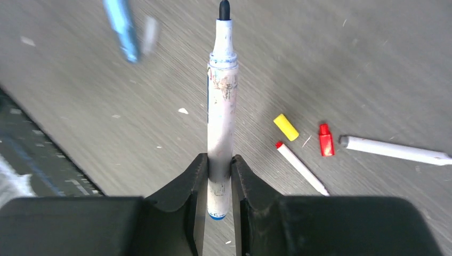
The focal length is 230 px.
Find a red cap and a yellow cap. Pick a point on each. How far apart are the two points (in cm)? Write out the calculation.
Red cap: pixel (325, 138), depth: about 23.9 cm
Yellow cap: pixel (283, 124), depth: about 25.3 cm
Difference across the image: about 4.3 cm
Depth difference = 25.3 - 23.9 = 1.4 cm
Straight-line distance = sqrt(difference across the image^2 + depth difference^2) = sqrt(4.3^2 + 1.4^2) = 4.5 cm
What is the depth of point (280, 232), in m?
0.032
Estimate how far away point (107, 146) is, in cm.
33.9
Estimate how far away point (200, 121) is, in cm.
28.9
